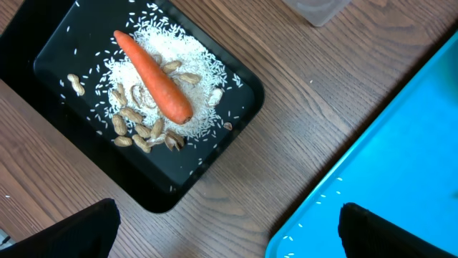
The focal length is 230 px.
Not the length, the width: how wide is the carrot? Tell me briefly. The real width of the carrot is roughly 2.4cm.
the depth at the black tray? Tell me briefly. Along the camera's viewing axis, the black tray is 28.8cm out.
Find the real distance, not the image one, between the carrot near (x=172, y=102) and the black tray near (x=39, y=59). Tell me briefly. The 3D distance between the carrot near (x=172, y=102) and the black tray near (x=39, y=59) comes to 19.7cm.
